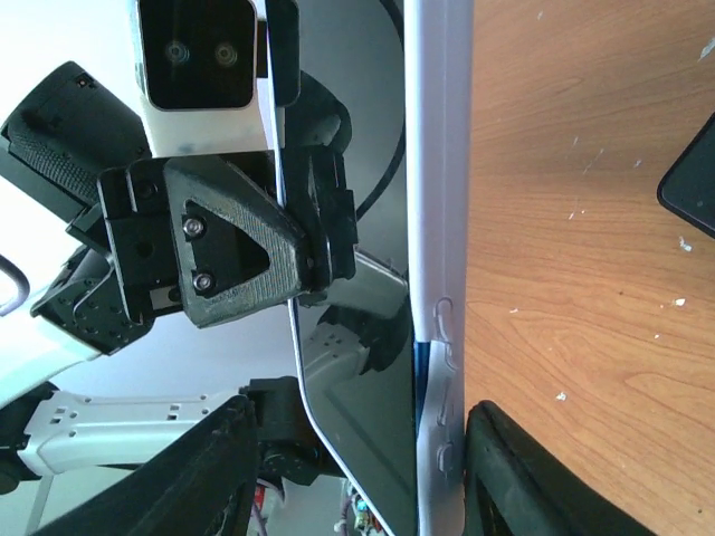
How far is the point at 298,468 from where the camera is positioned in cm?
40.1

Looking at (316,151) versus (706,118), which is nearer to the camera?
(316,151)

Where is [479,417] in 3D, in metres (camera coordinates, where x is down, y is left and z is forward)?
(0.029, -0.024, 0.085)

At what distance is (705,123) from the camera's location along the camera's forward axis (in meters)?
0.227

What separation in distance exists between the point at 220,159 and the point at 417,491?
0.127 m

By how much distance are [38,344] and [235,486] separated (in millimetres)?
292

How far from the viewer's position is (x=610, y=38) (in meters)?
0.329

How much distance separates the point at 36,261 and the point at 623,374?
744 millimetres

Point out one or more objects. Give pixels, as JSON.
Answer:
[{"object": "phone", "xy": [363, 367]}]

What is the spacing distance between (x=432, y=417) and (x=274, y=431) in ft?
1.140

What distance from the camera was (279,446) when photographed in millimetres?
390

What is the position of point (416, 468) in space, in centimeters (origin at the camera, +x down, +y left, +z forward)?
(4.0, -1.2, 8.6)

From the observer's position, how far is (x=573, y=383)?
27.1 centimetres

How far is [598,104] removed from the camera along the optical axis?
32.1 centimetres

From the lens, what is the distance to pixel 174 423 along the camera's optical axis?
38.8 centimetres

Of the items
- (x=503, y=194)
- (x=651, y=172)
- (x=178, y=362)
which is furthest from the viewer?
(x=178, y=362)

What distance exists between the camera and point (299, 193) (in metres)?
0.127

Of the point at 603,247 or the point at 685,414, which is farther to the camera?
the point at 603,247
